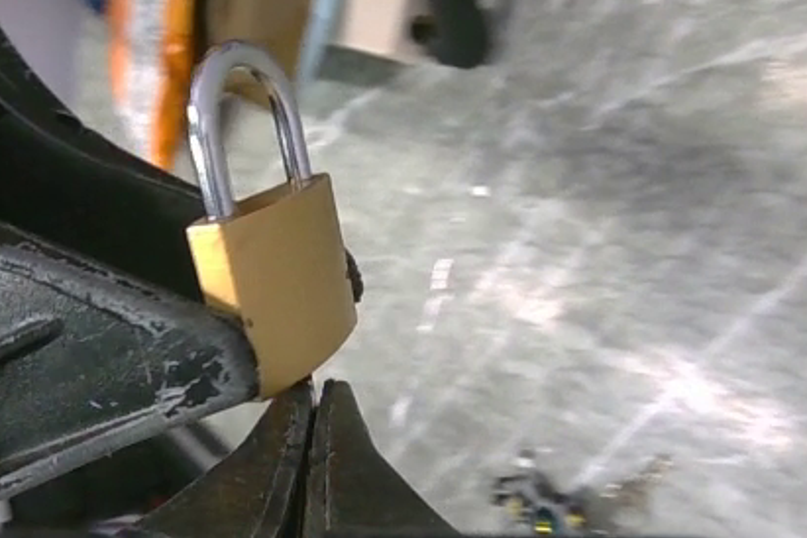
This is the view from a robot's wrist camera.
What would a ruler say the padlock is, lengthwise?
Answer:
6 centimeters.
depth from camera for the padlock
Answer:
13 centimeters.
